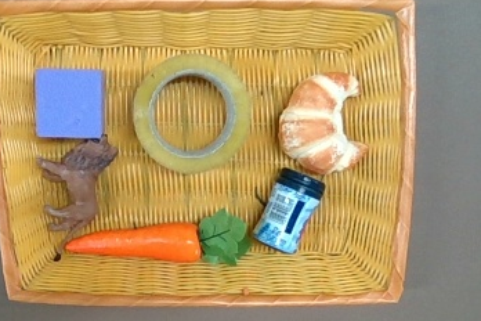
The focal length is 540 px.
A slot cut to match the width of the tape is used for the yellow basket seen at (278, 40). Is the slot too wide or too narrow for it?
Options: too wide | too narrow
too narrow
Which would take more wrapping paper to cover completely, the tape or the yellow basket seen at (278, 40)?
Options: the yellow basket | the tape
the yellow basket
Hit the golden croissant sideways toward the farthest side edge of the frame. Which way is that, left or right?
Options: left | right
left
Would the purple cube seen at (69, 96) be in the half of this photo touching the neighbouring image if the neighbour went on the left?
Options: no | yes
yes
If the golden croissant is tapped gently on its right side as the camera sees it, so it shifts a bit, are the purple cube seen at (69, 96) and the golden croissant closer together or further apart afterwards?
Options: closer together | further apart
closer together
